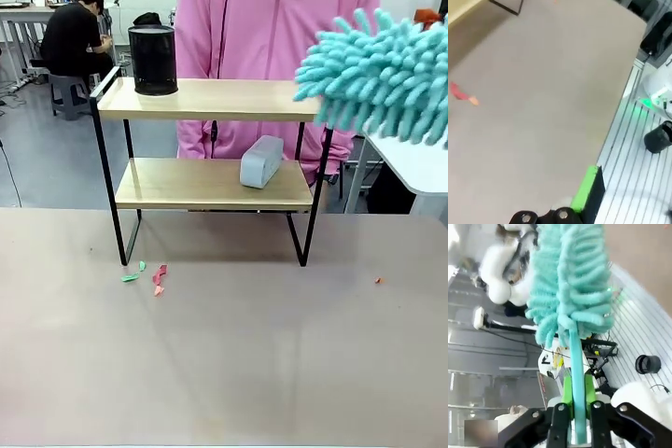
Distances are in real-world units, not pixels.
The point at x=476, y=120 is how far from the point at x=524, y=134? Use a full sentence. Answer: distance from the point at x=524, y=134 to the point at x=476, y=120 is roughly 10.9 cm
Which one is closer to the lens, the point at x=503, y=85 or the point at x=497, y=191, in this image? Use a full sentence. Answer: Of the point at x=503, y=85 and the point at x=497, y=191, nearest the camera position is the point at x=497, y=191.
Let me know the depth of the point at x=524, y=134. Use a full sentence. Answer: From the viewpoint of this photo, the point at x=524, y=134 is 51.6 cm away.
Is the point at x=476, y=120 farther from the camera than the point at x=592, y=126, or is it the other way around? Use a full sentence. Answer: Between the point at x=476, y=120 and the point at x=592, y=126, the greater distance from the camera belongs to the point at x=592, y=126.
